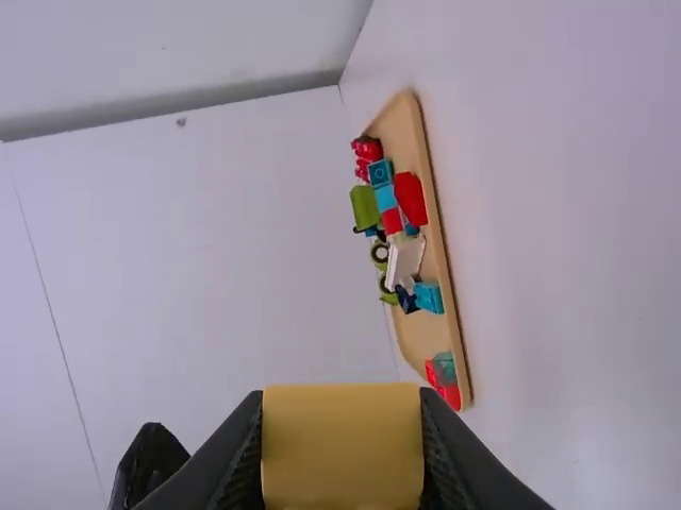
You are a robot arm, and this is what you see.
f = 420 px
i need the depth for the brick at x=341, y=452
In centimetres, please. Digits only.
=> 8.4
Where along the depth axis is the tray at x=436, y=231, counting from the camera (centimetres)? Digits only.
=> 44.9
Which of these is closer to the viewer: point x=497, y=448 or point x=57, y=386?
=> point x=497, y=448
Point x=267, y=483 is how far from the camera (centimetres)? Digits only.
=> 8.3
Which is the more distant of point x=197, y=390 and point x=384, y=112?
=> point x=197, y=390
